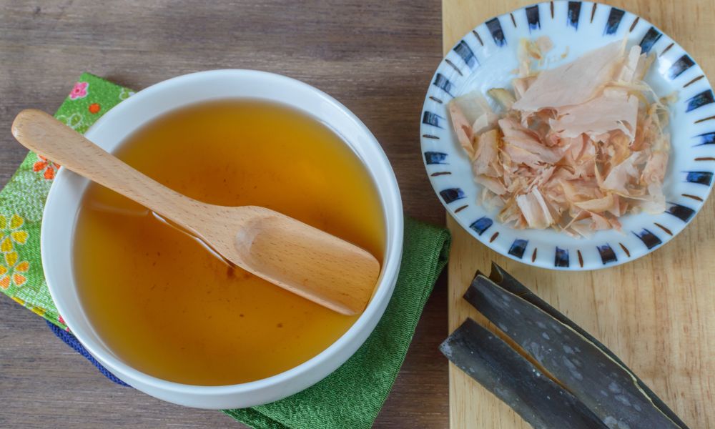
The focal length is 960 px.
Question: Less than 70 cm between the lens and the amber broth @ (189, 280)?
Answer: yes

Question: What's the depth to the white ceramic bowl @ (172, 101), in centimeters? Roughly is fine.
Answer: About 39 cm from the camera.

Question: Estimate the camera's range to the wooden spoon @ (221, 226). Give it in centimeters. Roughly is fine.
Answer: It's about 37 cm away.

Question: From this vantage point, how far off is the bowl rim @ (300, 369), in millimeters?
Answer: The depth is 341 mm.

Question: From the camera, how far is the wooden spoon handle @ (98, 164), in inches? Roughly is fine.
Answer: I'd say 14 in.

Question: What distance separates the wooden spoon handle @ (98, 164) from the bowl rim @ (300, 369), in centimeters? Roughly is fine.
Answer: 11 cm or so.

